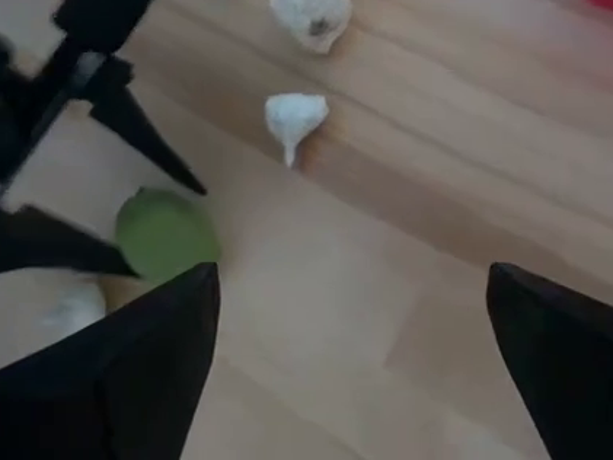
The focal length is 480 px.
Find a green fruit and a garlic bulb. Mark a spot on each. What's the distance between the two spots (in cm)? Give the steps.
Green fruit: pixel (166, 235), depth ≈ 25.0 cm
Garlic bulb: pixel (296, 111), depth ≈ 24.2 cm
Difference across the image ≈ 9.4 cm
Depth difference = 25.0 - 24.2 = 0.8 cm
Distance = √(difference across the image² + depth difference²) = √(9.4² + 0.8²) = 9.4 cm
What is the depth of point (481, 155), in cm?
24.5
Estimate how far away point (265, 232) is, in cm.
26.8
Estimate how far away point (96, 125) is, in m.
0.302
